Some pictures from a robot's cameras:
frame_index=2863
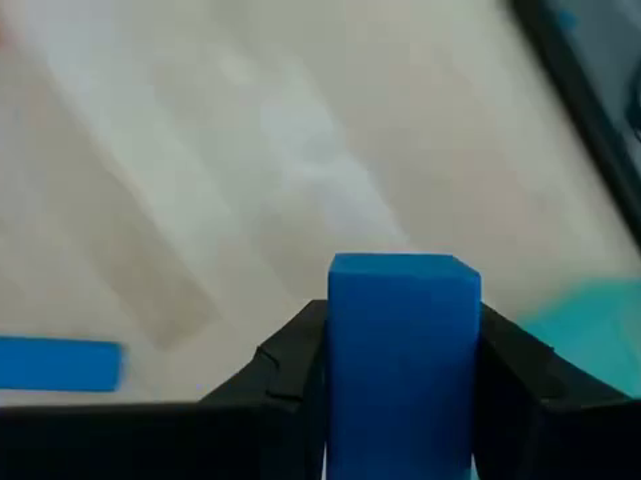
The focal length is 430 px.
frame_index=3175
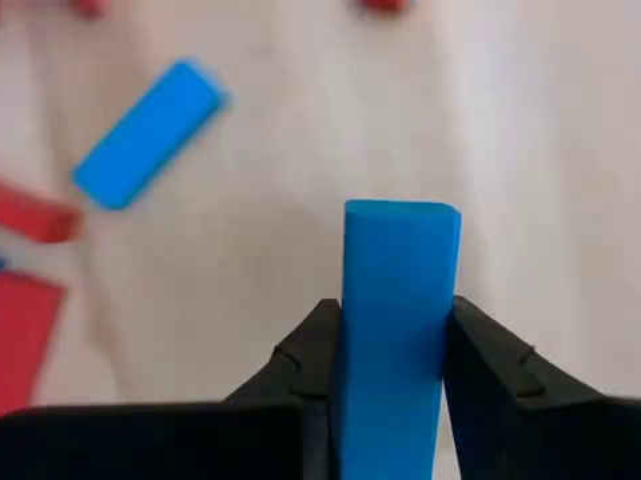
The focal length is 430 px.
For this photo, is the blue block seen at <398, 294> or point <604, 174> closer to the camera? blue block seen at <398, 294>
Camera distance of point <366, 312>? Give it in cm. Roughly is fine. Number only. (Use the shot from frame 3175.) 9
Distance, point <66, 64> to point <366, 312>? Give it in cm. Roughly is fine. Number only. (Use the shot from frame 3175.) 20
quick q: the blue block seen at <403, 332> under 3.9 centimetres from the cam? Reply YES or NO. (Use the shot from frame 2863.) NO
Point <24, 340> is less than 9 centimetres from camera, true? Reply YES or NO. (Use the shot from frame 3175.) NO
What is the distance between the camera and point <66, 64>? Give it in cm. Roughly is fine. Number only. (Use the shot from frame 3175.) 21
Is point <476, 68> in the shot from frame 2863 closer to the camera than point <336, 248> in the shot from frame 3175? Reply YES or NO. NO
